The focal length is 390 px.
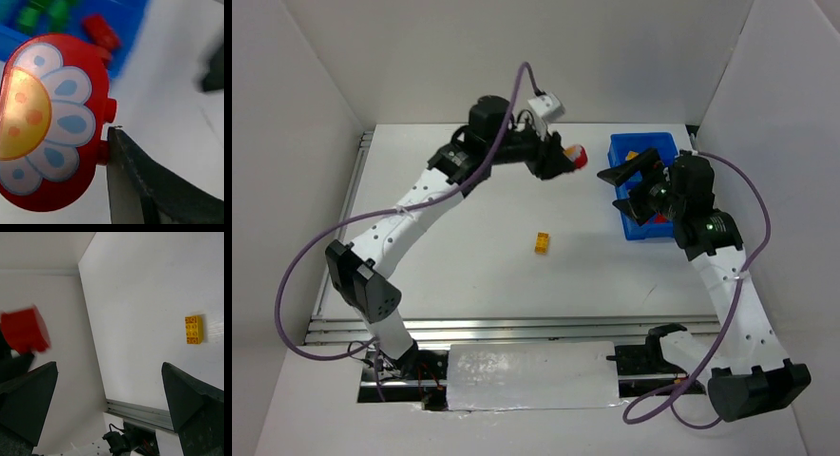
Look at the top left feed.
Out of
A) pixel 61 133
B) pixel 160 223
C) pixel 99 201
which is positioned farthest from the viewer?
pixel 99 201

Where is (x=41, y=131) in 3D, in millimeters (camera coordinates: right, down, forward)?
(-24, 7, 131)

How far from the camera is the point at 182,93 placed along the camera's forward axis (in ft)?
1.97

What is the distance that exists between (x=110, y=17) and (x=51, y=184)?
0.52 metres

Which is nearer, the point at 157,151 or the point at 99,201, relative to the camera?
the point at 99,201

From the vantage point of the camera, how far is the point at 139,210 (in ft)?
0.28

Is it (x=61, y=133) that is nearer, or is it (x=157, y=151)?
(x=61, y=133)

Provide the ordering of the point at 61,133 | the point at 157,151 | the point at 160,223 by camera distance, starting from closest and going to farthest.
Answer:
the point at 160,223 < the point at 61,133 < the point at 157,151

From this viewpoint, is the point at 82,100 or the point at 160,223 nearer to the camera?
the point at 160,223

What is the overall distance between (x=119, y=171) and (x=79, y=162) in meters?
0.02

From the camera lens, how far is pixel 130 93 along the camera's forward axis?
1.899 ft

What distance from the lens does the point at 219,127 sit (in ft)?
1.94

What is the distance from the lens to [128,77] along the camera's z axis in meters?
0.59

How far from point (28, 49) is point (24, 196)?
0.05m

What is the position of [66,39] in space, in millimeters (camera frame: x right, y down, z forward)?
(-16, -25, 133)

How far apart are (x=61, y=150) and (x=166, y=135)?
1.452 ft

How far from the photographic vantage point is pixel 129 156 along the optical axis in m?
0.11

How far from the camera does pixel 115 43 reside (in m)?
0.57

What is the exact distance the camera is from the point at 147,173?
0.10 meters

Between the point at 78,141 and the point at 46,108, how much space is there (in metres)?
0.02

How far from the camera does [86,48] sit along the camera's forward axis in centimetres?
13.5

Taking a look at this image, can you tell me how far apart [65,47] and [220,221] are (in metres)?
0.10

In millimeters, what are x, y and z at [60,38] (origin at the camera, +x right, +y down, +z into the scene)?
(-18, -25, 133)
